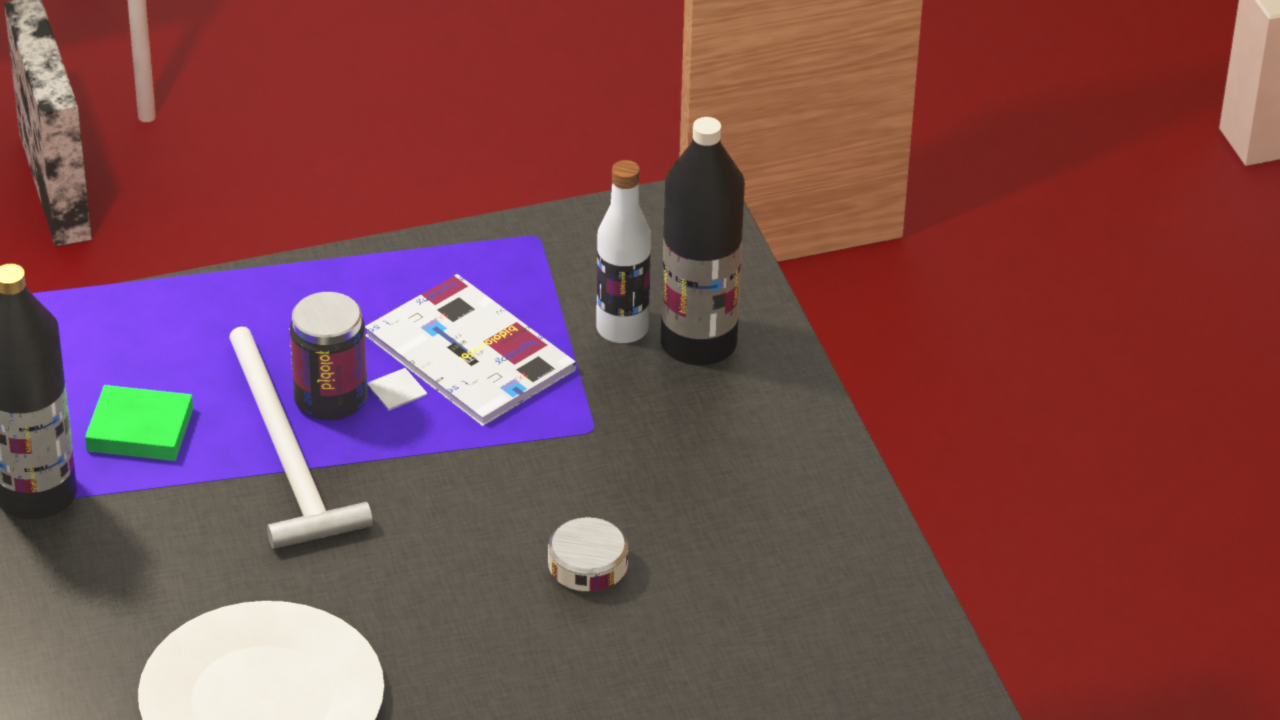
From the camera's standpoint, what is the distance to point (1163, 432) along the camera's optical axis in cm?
547.5

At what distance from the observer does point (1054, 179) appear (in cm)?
591.1

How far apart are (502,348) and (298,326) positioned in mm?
265

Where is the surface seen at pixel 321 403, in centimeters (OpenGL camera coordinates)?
(-35.2, -4.8, -413.1)

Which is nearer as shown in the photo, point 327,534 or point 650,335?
point 327,534

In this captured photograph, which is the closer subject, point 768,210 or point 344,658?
point 344,658

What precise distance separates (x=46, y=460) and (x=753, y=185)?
6.129 feet

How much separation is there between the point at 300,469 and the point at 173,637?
271 millimetres

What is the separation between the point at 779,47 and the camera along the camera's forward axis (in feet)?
17.923

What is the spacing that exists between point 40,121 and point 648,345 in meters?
1.640

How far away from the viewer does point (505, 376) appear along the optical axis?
13.758 ft

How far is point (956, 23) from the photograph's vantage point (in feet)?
20.392

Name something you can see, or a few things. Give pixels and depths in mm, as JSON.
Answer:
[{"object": "tile", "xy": [396, 389], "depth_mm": 4190}, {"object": "bottle", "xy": [32, 406], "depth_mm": 3922}]

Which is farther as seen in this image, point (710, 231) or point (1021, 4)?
point (1021, 4)

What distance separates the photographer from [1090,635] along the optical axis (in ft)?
16.938

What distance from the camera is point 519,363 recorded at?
421.0 centimetres

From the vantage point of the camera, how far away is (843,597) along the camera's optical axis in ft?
13.005

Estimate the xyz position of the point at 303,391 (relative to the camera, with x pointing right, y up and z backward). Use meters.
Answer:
(-0.372, -0.035, -4.132)
